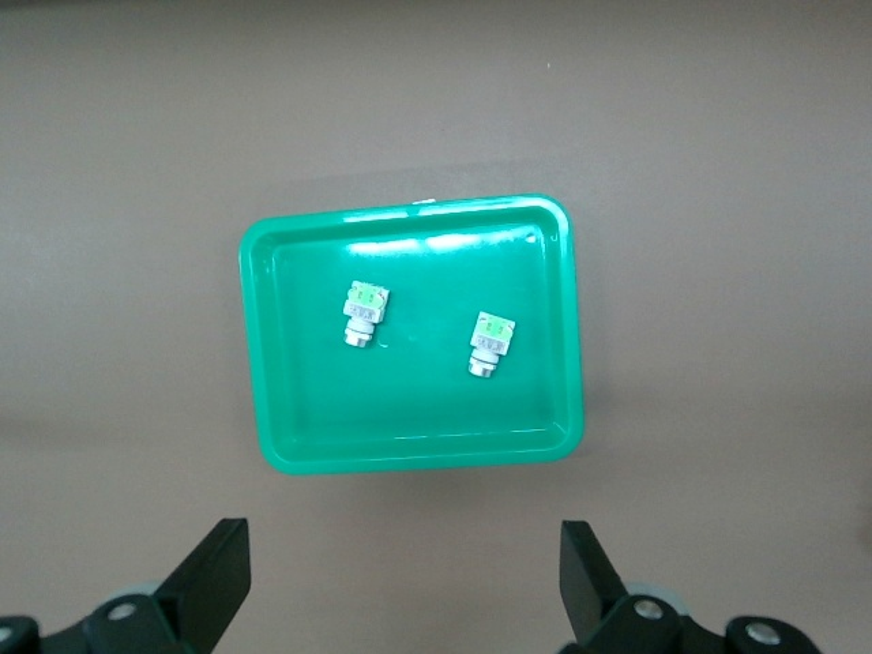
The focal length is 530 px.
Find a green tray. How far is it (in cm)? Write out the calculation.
Position in the image: (409, 424)
Edge pixels: (248, 345), (577, 326)
Apparent span = sqrt((577 - 248)^2 + (345 - 326)^2) = 330 px
Actual span: about 32.8 cm
Depth = focal length * actual span / apparent span = 530 * 32.8 / 330 = 52.7 cm
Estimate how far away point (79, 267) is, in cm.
56.9
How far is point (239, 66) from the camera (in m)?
0.538
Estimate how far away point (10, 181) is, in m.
0.565
